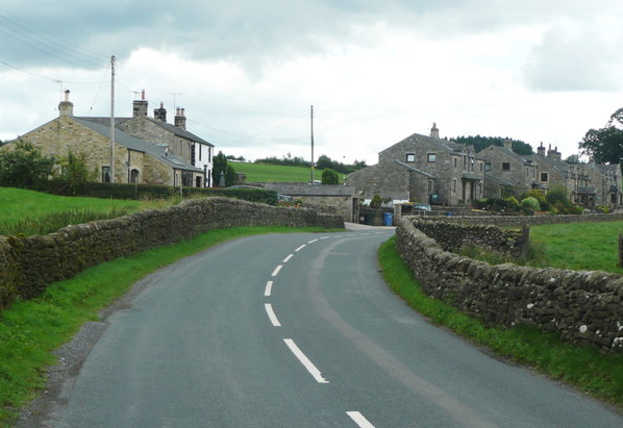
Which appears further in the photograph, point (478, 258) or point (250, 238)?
point (250, 238)

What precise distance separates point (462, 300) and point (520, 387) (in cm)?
508

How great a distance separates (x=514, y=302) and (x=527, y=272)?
1.99 ft

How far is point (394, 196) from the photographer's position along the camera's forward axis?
73.8 metres

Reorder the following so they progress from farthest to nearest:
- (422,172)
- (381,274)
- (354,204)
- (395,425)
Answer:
(422,172) > (354,204) > (381,274) > (395,425)

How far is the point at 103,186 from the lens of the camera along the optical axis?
145 feet

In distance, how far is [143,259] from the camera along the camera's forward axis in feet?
67.4

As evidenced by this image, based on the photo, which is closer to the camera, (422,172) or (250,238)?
(250,238)

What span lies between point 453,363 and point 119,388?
4.95 m

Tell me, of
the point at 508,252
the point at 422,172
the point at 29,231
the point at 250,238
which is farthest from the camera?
the point at 422,172

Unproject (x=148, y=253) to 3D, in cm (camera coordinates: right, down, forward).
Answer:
(-571, 139, 2198)

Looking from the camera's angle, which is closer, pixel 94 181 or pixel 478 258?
pixel 478 258

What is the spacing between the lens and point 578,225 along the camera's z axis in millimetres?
48323

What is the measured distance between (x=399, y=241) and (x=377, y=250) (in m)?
3.90

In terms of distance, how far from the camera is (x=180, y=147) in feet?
224

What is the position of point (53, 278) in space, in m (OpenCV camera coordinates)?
(-5.80, 1.45, 14.13)

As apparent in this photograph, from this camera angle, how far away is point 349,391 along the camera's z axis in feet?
26.6

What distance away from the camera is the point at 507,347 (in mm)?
10563

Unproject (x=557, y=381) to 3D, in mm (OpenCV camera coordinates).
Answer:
(3494, 2378, 8827)

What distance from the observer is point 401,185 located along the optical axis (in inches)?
2956

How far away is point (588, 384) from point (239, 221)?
2944 centimetres

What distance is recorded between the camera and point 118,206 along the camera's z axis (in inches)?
1235

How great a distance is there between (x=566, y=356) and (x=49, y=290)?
33.8 feet
